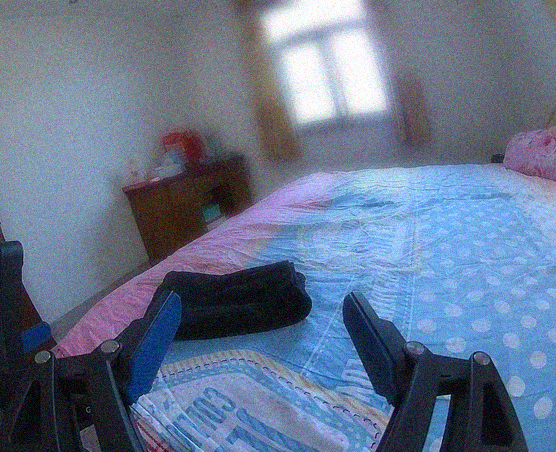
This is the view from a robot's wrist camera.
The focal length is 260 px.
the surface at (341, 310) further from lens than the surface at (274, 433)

yes

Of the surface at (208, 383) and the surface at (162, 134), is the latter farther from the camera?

yes

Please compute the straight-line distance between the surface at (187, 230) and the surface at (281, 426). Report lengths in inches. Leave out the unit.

75.0

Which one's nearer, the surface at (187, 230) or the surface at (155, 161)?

surface at (187, 230)

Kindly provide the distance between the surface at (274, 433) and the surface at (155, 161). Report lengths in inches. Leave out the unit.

100.7

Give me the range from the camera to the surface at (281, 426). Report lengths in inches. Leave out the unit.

8.5

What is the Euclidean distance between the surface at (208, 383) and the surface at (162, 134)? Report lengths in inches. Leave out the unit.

103.3

